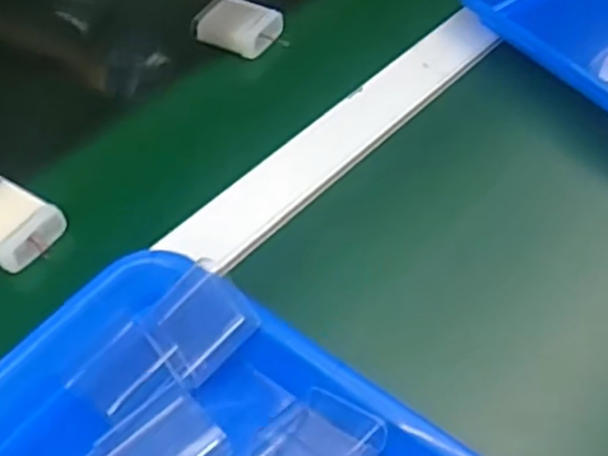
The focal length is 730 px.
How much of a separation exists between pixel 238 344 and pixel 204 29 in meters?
0.259

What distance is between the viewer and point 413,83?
488 mm

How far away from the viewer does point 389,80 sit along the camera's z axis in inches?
19.28

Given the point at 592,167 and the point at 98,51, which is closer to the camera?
the point at 592,167

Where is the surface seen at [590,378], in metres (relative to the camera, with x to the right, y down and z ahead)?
(0.222, 0.117, 0.572)

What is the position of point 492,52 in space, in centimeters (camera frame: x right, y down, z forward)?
(13.6, -12.6, 52.2)

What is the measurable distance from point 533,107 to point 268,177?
0.215m

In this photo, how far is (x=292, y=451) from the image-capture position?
13.23 inches

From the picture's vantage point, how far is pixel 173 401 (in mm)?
344

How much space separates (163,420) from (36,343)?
0.232 feet

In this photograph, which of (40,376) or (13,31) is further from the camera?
(13,31)

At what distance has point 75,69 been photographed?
107.8 cm

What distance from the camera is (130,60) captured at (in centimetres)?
110.8

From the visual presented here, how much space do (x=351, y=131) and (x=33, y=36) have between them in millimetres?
743

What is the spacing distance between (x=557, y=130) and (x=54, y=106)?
32.97 inches

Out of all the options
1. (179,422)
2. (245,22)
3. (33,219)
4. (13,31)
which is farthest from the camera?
(13,31)

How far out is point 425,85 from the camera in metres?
0.486

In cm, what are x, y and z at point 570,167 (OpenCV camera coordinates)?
(19.5, -4.4, 53.3)

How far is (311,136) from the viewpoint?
45.8 cm

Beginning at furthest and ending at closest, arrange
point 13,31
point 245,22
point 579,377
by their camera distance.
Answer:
point 13,31 > point 579,377 > point 245,22

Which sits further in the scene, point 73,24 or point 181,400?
point 73,24

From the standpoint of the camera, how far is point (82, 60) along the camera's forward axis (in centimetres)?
107.0

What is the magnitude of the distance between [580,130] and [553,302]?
0.479 feet
